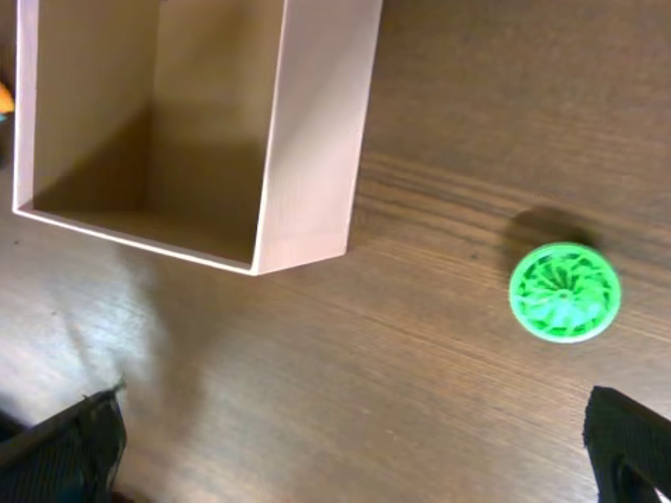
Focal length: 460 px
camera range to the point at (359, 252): 11.9 inches
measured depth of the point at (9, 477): 2.6 inches
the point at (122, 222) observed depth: 11.6 inches
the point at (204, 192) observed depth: 13.8 inches
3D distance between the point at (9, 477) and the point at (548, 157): 10.3 inches
